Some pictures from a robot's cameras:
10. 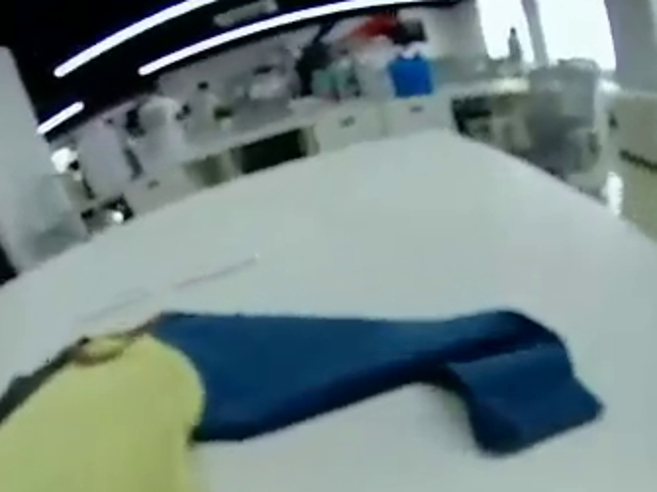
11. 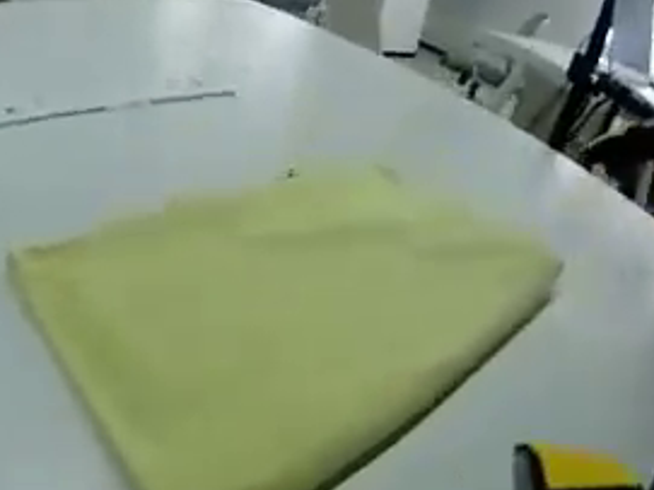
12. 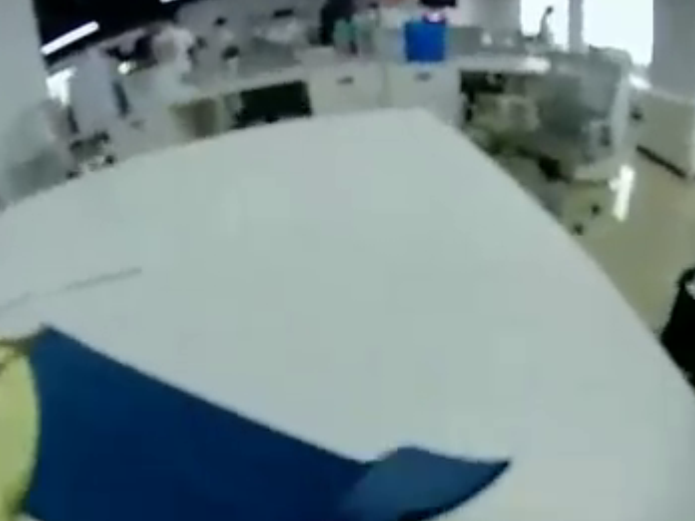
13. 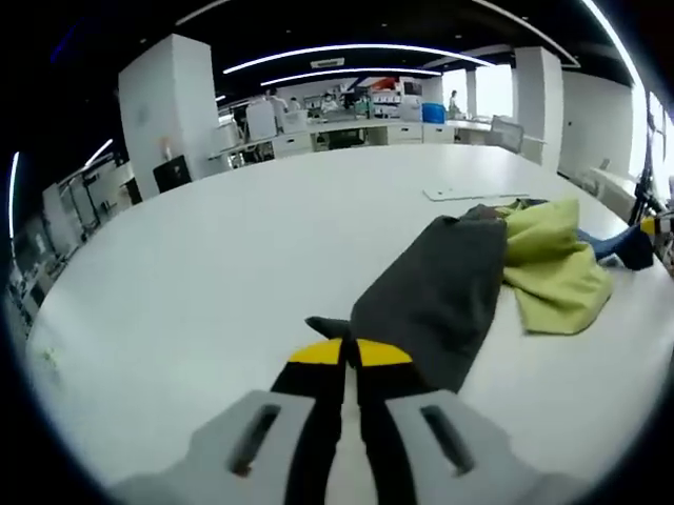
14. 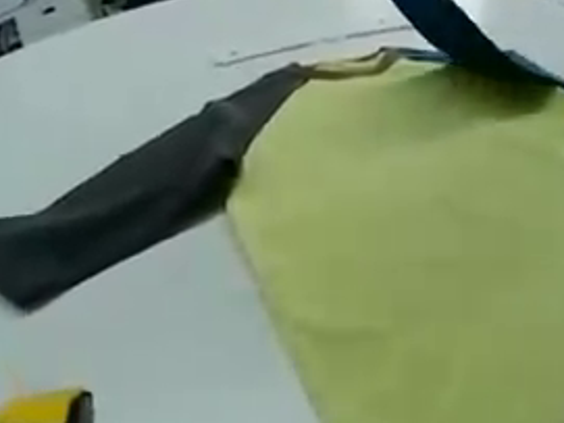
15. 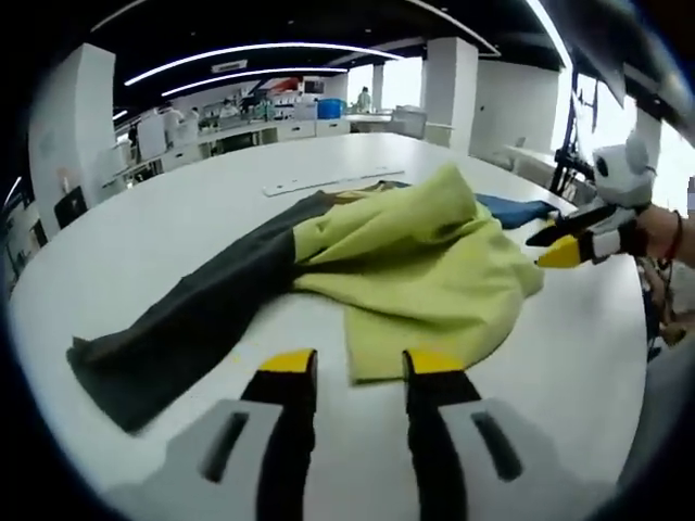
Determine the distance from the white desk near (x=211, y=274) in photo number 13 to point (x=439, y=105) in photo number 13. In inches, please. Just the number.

110.6

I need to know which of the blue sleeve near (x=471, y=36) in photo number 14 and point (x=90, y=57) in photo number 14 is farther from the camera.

point (x=90, y=57) in photo number 14

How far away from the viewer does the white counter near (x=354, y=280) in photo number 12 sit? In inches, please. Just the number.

14.0

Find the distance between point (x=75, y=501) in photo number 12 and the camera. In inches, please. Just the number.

7.2

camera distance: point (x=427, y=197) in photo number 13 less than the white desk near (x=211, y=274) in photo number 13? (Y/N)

N.

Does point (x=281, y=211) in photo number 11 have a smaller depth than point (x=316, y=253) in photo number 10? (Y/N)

Y.

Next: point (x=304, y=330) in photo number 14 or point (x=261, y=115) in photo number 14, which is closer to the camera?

point (x=304, y=330) in photo number 14

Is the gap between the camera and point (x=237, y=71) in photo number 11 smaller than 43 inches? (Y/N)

Y.

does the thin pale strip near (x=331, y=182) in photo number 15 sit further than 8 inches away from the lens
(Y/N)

Y.

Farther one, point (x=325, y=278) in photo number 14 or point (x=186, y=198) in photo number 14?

point (x=186, y=198) in photo number 14

